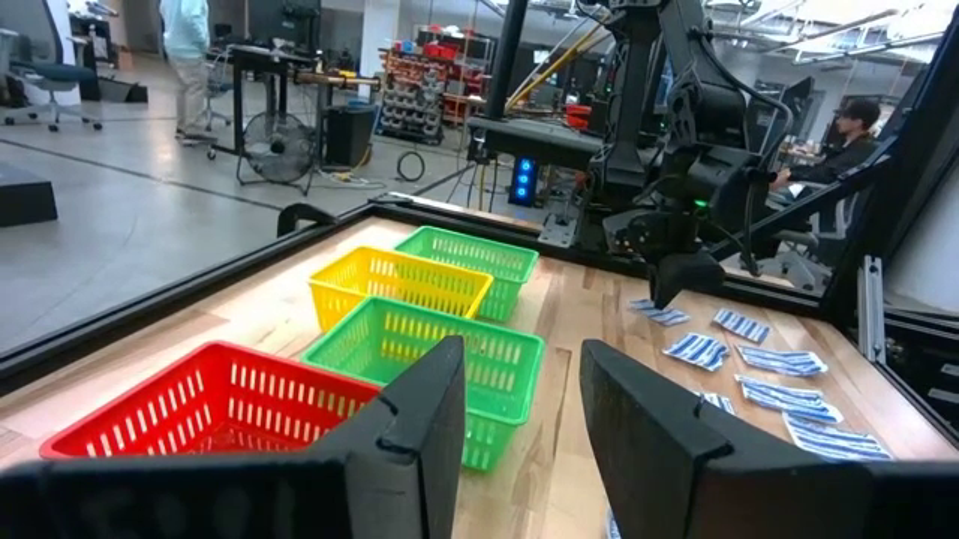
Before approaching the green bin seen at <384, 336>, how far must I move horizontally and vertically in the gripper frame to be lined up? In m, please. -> left: 0.099 m, then down: 0.144 m
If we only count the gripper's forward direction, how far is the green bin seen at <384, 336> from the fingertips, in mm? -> roughly 290 mm
